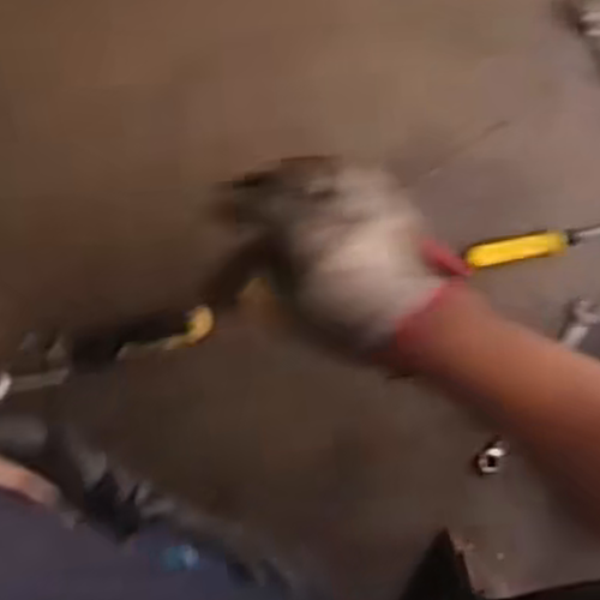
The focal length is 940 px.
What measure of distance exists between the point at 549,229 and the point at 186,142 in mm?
288

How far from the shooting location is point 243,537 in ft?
2.138

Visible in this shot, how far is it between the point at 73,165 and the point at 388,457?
33.7 cm

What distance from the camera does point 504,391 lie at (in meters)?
0.456

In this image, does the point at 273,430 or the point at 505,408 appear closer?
the point at 505,408

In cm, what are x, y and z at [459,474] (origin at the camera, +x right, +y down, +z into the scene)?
(13.1, 14.1, 75.6)

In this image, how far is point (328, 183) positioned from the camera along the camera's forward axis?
543 millimetres

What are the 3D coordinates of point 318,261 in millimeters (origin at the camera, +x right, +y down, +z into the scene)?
(11, -21, 497)

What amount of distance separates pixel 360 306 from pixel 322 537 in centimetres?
33.3

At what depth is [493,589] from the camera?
0.745 meters

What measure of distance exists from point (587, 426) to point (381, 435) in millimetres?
344

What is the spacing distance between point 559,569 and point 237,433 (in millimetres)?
279

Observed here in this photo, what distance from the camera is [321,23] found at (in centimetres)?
71.6

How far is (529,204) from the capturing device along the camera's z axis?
0.729 metres

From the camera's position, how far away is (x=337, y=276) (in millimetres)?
495

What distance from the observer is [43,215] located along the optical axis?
748mm

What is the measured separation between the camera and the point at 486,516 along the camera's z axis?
2.463 feet

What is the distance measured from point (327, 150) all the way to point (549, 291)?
20.8 centimetres

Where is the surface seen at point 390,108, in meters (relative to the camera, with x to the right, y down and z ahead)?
(0.072, -0.150, 0.727)
